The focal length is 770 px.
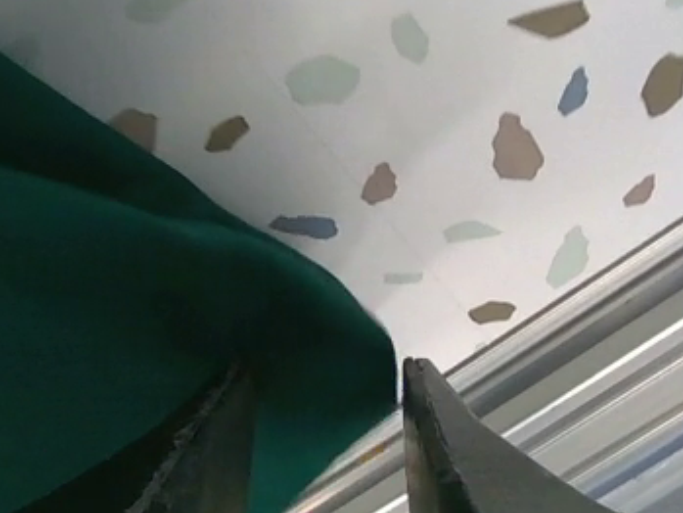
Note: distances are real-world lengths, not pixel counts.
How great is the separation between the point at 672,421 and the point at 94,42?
231 mm

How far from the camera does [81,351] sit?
15.6 centimetres

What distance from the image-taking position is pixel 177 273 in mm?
150

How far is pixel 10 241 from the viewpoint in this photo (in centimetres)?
14.0

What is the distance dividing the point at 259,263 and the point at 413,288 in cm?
5.9

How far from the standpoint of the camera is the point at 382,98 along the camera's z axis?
0.16 meters

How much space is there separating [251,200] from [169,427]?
0.07 metres

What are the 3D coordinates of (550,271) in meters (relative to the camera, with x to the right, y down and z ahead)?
(0.058, 0.004, 0.210)

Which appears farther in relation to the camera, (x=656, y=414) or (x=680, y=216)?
(x=656, y=414)

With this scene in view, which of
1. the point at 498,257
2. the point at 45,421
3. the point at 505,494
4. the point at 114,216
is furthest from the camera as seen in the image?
the point at 498,257

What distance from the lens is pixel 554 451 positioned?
265 millimetres

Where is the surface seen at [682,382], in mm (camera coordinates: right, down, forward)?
(117, 43, 258)

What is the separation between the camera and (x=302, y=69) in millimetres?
156

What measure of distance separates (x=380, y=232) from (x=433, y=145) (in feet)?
0.08

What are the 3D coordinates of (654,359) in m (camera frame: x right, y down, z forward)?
(0.103, 0.034, 0.247)

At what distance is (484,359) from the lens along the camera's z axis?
22.6 centimetres

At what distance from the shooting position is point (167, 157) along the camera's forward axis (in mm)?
161

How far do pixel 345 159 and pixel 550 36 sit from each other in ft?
0.17

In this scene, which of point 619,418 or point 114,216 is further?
point 619,418

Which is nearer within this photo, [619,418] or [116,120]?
[116,120]

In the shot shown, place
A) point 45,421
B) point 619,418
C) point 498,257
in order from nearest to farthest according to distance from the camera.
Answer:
1. point 45,421
2. point 498,257
3. point 619,418

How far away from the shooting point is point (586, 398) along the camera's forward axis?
0.821 ft

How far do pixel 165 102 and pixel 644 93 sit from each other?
11.2 centimetres
